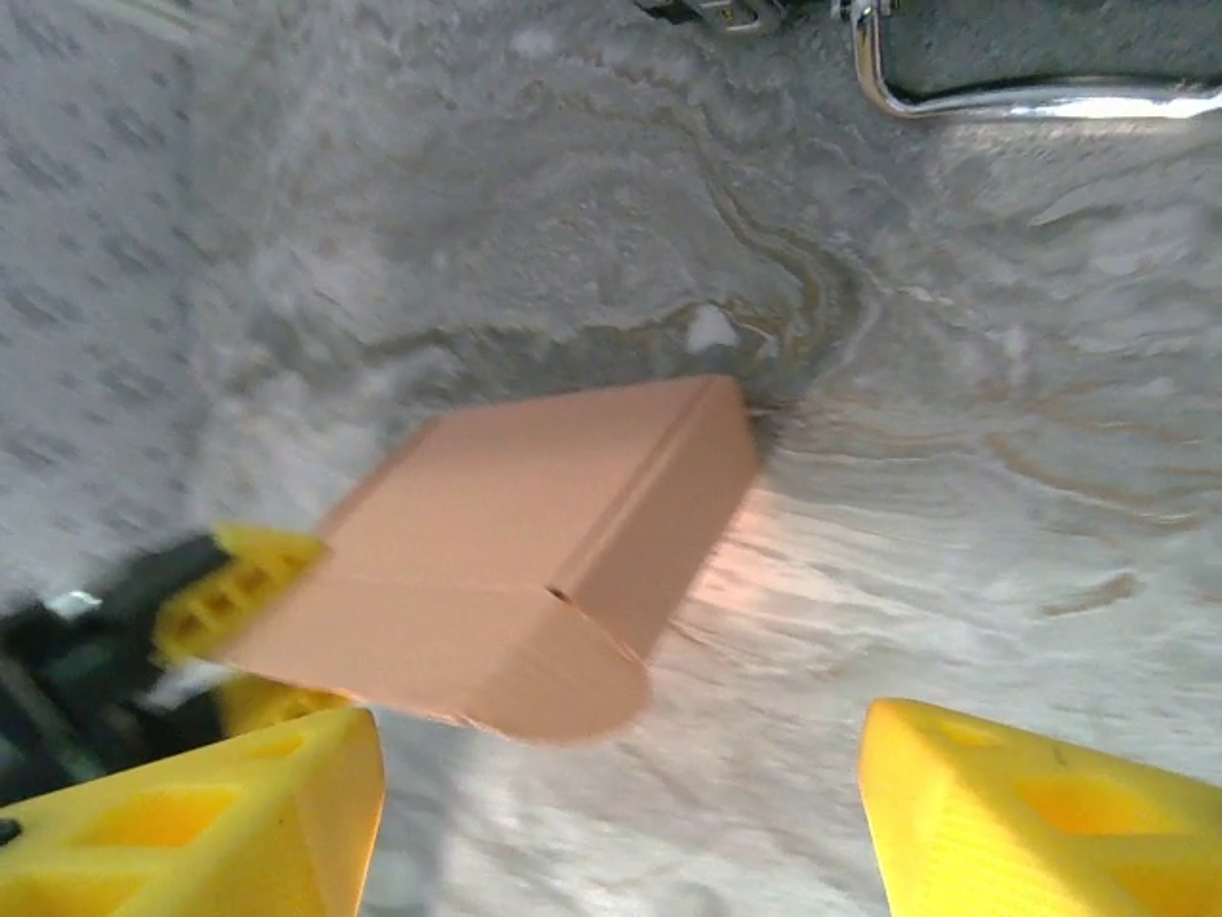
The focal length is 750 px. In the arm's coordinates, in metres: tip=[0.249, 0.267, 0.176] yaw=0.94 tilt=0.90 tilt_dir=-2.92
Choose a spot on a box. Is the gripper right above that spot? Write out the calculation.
Box: pixel (499, 587)
Where the gripper would land: (1010, 620)
Error right in the picture: about -0.092 m
Error up in the picture: about 0.014 m
Picture right, in the arm's axes = (cos(yaw), sin(yaw)) = (cos(0.94), sin(0.94)) = (0.590, 0.808)
Picture up, in the arm's axes = (-sin(yaw), cos(yaw)) = (-0.808, 0.590)
Move = error right * picture right + error up * picture up = -0.092 * (0.590, 0.808) + 0.014 * (-0.808, 0.590) = (-0.066, -0.066) m
Target = tip + move = (0.249, 0.267) + (-0.066, -0.066) = (0.183, 0.201) m
Length of the move = sqrt((-0.066)^2 + (-0.066)^2) = 0.093 m
Lined up (within 0.02 m)? 0.093 >= 0.02, so no
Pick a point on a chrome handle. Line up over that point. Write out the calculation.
Chrome handle: pixel (1089, 96)
Where the gripper would land: (1010, 620)
Error right in the picture: about 0.032 m
Error up in the picture: about 0.136 m
Picture right, in the arm's axes = (cos(yaw), sin(yaw)) = (cos(0.94), sin(0.94)) = (0.590, 0.808)
Picture up, in the arm's axes = (-sin(yaw), cos(yaw)) = (-0.808, 0.590)
Move = error right * picture right + error up * picture up = 0.032 * (0.590, 0.808) + 0.136 * (-0.808, 0.590) = (-0.091, 0.106) m
Target = tip + move = (0.249, 0.267) + (-0.091, 0.106) = (0.158, 0.373) m
Length of the move = sqrt((-0.091)^2 + 0.106^2) = 0.140 m
Lined up before the move (within 0.02 m)? 0.140 >= 0.02, so no
